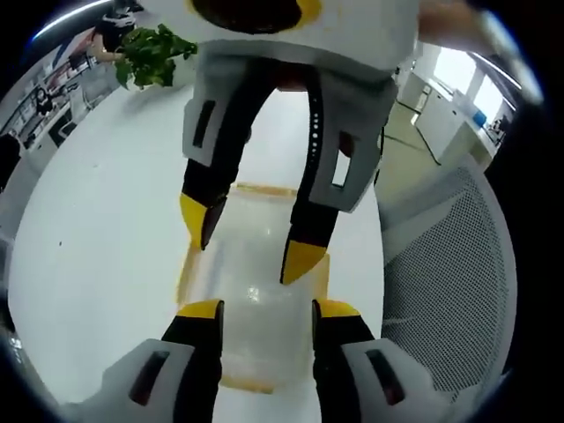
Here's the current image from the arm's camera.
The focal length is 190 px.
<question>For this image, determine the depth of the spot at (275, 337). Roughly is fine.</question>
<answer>7 inches.</answer>
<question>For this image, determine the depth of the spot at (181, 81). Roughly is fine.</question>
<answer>18 inches.</answer>
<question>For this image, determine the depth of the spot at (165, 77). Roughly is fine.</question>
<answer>16 inches.</answer>
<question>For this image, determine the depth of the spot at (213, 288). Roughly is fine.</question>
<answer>8 inches.</answer>
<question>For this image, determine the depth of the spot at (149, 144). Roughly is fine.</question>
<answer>13 inches.</answer>
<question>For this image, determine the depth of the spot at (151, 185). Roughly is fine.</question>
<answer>11 inches.</answer>
